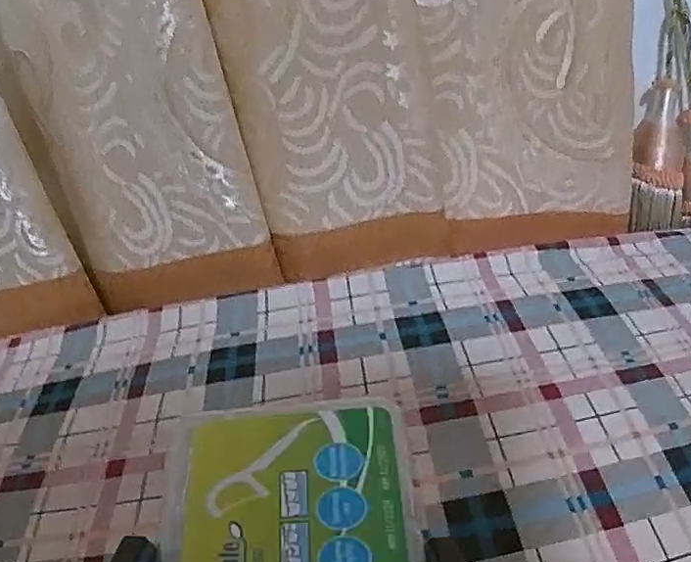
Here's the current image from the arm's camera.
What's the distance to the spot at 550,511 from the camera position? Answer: 6.8 inches
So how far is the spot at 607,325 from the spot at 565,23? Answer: 5.6 inches
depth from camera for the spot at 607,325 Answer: 10.0 inches
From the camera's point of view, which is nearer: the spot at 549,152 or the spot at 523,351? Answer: the spot at 523,351
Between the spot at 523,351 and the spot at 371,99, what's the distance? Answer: 5.0 inches
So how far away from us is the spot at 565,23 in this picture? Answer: 10.1 inches
